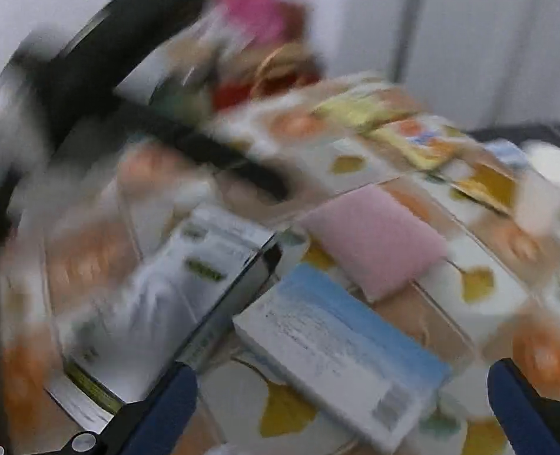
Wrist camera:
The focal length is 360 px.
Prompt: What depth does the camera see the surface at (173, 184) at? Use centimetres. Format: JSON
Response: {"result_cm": 34.1}

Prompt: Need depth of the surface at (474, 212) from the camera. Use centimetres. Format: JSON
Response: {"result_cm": 32.0}

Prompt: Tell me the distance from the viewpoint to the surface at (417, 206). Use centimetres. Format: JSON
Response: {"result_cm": 32.4}

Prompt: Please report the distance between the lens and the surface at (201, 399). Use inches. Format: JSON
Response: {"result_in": 8.1}

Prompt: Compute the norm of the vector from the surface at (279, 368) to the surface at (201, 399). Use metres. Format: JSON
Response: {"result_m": 0.055}

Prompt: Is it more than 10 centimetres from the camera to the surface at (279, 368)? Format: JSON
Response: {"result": true}

